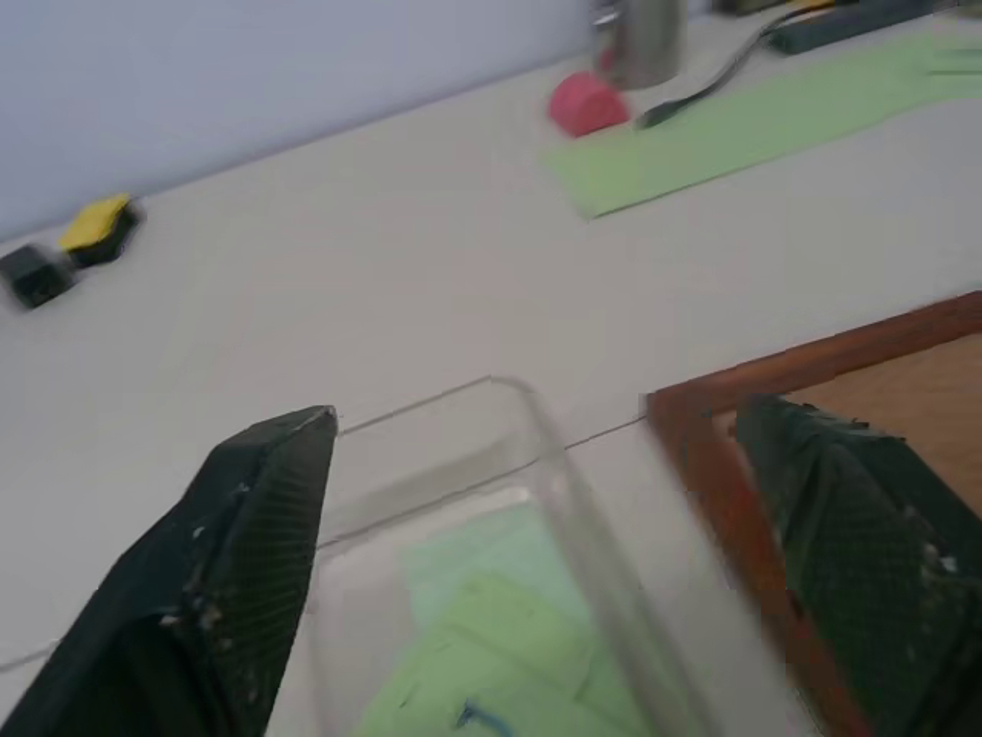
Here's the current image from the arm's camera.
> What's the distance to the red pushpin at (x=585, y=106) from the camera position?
Around 42.7 cm.
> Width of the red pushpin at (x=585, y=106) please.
Around 5.5 cm.
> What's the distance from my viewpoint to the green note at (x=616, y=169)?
Around 39.1 cm.
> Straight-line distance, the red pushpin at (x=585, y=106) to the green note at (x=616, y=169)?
Around 6.9 cm.
